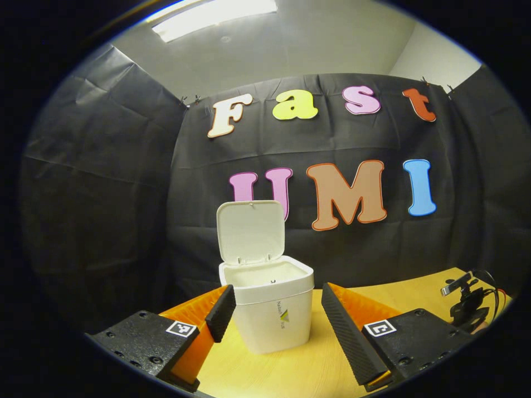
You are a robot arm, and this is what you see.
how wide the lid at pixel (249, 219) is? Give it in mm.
189
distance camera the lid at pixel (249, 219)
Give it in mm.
469
